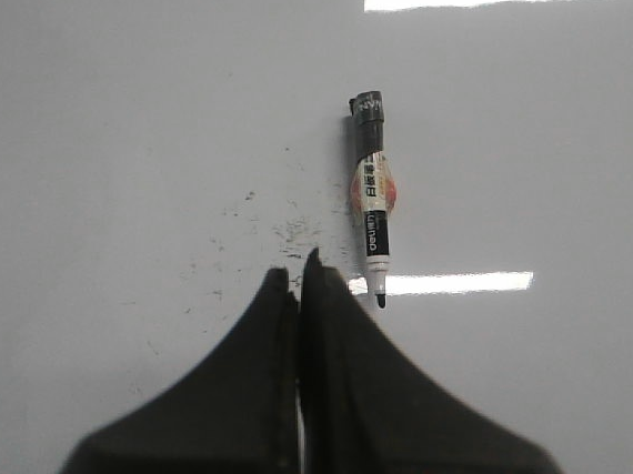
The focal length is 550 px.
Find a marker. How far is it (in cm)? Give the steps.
Location: (372, 185)
Opposite edges: (371, 91), (376, 296)
Apparent size = √((376 − 371)² + (296 − 91)²) = 205 px
Actual size ≈ 12.8 cm
Depth = focal length × actual size / apparent size = 550 × 12.8 / 205 = 34.3 cm
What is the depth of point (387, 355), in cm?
8.0
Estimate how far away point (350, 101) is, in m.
0.361
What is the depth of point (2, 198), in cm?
36.7
